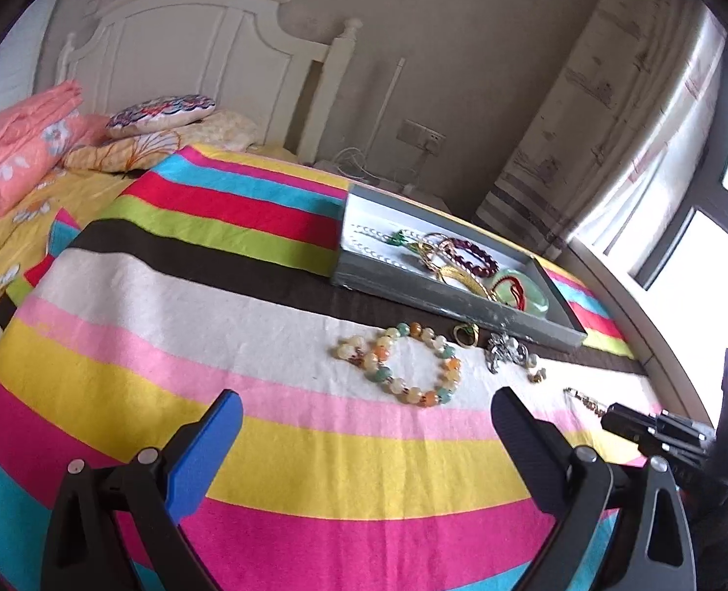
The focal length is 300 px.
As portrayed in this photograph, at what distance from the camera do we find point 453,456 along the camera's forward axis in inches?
6.00

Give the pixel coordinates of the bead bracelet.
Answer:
[402, 363]

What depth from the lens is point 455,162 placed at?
1.06m

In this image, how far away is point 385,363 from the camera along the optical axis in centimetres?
19.3

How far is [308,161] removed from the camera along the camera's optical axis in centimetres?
102.5

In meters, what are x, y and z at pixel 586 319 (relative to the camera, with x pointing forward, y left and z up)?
(0.396, -0.364, -0.036)

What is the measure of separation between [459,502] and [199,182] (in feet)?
1.27

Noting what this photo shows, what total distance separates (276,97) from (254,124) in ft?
0.42

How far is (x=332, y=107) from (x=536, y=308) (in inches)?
39.33

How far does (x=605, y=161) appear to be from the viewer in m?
0.51

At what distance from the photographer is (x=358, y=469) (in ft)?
0.43

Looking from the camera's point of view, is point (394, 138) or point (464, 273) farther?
point (394, 138)

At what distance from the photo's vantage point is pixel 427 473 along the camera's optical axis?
0.14 meters

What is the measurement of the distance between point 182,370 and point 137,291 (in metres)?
0.07

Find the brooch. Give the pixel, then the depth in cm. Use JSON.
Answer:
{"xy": [584, 401], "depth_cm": 23.3}

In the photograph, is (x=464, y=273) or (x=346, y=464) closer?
(x=346, y=464)

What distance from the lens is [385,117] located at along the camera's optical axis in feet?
3.17

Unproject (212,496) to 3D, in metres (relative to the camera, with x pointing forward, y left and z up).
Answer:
(0.097, 0.066, -0.086)
